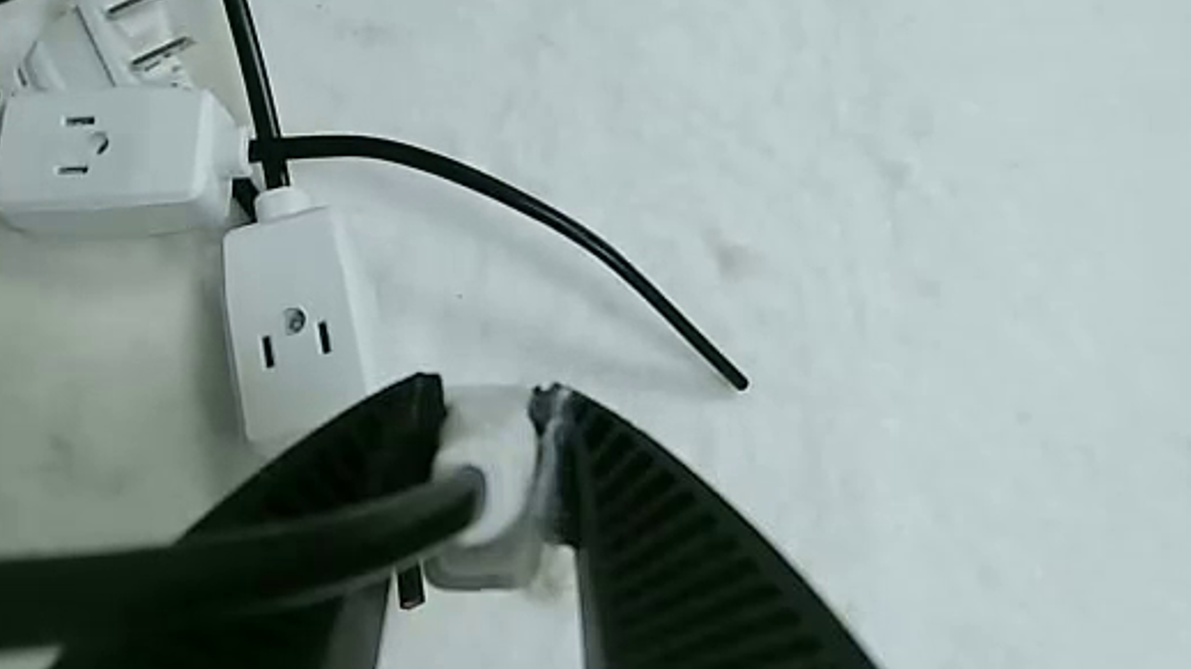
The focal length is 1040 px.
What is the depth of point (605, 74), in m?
0.258
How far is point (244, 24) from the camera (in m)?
0.256
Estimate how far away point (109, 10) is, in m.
0.250
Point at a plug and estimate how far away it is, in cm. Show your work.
Pixel: (295, 302)
Edge pixels: (225, 324), (363, 309)
Apparent size = √((363 - 225)² + (324 - 309)²) = 139 px
Physical size ≈ 2.9 cm
Depth = focal length · physical size / apparent size = 1040 · 2.9 / 139 = 21.7 cm
